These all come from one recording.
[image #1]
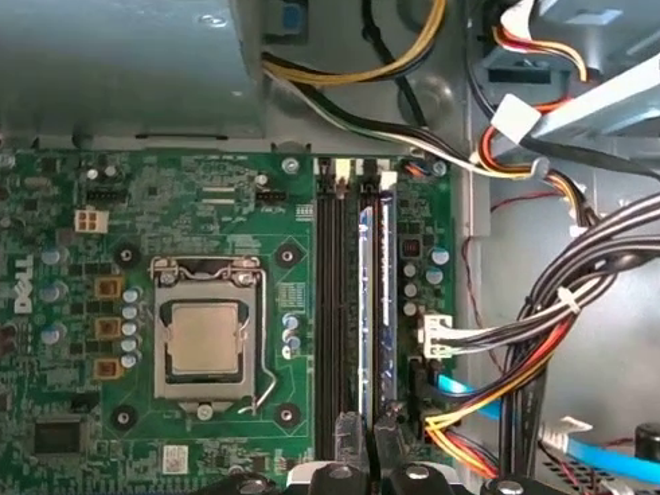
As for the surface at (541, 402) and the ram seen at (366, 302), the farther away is the ram seen at (366, 302).
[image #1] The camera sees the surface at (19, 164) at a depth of 24.9 cm.
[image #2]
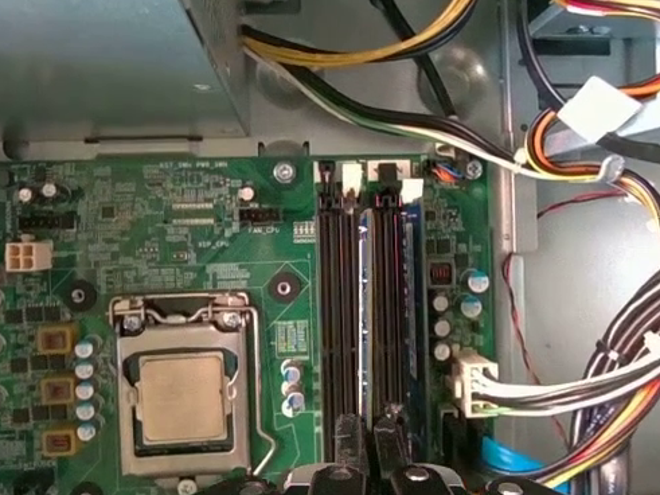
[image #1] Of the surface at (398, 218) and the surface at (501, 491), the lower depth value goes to the surface at (501, 491).
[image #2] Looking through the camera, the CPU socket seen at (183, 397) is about 19.6 cm away.
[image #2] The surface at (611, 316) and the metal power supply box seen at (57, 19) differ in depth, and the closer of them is the metal power supply box seen at (57, 19).
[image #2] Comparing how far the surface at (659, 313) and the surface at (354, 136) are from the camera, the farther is the surface at (354, 136).
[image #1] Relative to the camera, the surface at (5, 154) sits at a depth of 24.7 cm.
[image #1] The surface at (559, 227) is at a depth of 28.3 cm.
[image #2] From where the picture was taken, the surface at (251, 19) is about 20.8 cm away.
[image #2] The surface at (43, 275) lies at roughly 19.6 cm from the camera.
